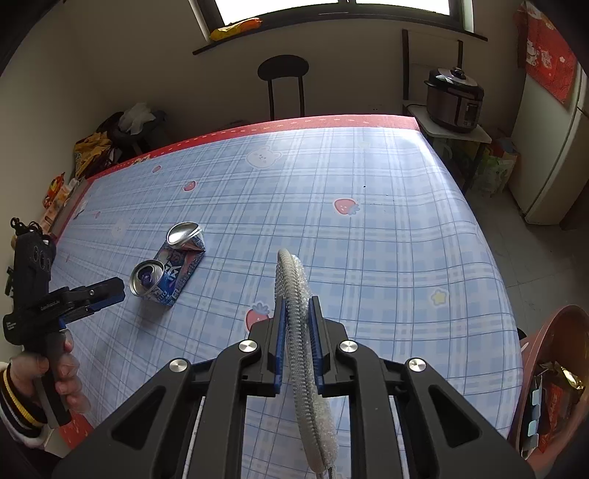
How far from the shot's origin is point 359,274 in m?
0.214

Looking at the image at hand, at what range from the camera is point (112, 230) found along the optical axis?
1.228 feet

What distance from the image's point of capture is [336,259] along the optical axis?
0.229 m

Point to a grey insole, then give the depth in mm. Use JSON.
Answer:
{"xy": [298, 324], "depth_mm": 109}

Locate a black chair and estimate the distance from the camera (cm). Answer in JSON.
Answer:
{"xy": [284, 74], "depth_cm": 79.0}

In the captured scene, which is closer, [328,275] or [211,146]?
[328,275]

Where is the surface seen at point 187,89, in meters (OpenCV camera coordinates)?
(-0.599, -0.879, 0.955)

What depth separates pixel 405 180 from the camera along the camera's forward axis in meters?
0.261

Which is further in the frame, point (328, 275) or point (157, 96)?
point (157, 96)

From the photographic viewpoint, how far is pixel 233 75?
0.921 m

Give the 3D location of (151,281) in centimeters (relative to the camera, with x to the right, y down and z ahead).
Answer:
(-17.0, 4.3, 23.2)

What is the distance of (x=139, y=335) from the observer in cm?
23.0

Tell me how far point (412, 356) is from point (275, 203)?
0.234m

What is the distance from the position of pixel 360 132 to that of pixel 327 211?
18.2 centimetres

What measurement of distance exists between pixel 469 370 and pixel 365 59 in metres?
1.269

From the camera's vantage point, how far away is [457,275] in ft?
0.555

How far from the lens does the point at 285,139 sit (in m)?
0.368

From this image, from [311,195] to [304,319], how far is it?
20.0 centimetres

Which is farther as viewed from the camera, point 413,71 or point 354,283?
point 413,71
